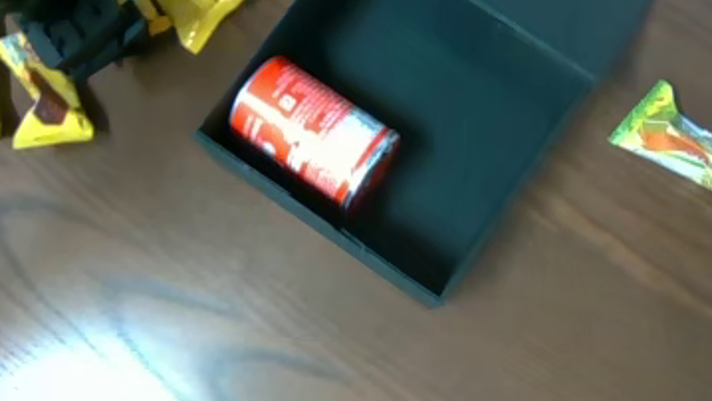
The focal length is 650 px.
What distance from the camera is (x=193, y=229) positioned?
1.611 ft

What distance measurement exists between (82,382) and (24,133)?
0.611 feet

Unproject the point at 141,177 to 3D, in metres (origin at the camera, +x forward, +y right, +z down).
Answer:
(0.499, -0.164, -0.017)

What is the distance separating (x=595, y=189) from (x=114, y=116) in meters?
0.378

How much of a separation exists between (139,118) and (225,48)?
0.283ft

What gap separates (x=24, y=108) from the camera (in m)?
0.512

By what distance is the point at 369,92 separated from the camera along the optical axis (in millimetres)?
508

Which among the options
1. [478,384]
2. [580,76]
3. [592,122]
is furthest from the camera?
[592,122]

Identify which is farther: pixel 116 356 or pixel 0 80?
pixel 0 80

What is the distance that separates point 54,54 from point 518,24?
302 mm

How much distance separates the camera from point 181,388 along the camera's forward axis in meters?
0.468

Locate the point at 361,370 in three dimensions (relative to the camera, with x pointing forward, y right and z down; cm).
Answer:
(46.9, 0.5, 12.6)

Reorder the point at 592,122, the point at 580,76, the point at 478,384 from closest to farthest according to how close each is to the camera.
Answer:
the point at 580,76 < the point at 478,384 < the point at 592,122

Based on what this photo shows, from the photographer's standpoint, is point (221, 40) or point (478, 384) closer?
point (478, 384)

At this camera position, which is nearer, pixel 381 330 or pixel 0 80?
pixel 381 330

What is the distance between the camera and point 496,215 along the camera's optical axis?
42.0cm

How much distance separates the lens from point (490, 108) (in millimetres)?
505

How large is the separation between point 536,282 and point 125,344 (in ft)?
1.019

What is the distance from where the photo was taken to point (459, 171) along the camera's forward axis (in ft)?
1.624

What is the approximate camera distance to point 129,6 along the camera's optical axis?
43.1 cm

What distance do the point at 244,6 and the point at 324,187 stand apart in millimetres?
182

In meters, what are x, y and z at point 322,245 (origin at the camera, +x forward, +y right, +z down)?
(0.488, -0.025, 0.034)

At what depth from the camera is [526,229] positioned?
0.489 m
